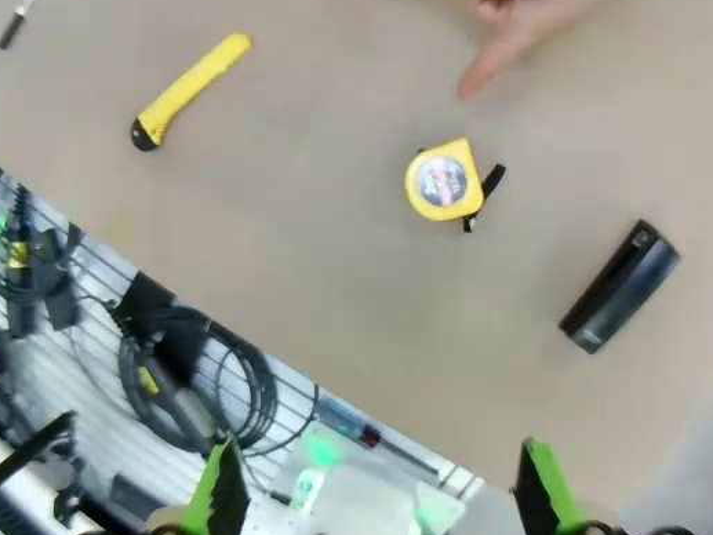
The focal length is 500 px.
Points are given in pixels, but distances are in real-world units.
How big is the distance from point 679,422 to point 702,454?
1291mm

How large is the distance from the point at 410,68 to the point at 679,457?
1555mm

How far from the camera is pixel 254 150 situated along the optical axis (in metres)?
0.431

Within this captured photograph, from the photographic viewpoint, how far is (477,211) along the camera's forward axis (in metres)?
0.398

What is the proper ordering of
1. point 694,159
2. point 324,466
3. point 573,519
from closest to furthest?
point 573,519 → point 694,159 → point 324,466

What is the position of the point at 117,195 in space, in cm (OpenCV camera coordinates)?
(-24.1, -7.6, 46.5)

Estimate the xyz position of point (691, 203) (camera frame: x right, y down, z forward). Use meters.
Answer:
(0.289, -0.061, 0.365)

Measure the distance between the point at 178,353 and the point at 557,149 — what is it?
51.6 cm

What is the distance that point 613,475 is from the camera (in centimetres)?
42.2

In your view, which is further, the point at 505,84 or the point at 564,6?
the point at 505,84

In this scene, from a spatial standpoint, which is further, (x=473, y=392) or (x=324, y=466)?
(x=324, y=466)

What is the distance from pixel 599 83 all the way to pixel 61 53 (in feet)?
1.769

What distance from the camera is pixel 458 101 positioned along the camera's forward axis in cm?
39.1

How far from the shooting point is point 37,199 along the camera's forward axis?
0.654m

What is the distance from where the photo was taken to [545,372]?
0.417 m

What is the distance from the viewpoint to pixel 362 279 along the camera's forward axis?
0.433 m

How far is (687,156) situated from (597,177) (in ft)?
0.292

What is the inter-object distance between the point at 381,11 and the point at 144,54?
233 mm

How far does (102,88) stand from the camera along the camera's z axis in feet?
1.474

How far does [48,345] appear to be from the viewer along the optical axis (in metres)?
0.699

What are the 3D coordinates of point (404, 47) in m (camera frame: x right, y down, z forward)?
(0.039, -0.184, 0.391)

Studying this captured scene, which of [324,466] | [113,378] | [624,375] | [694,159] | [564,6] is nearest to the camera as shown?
[564,6]

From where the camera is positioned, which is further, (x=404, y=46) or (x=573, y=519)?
(x=404, y=46)
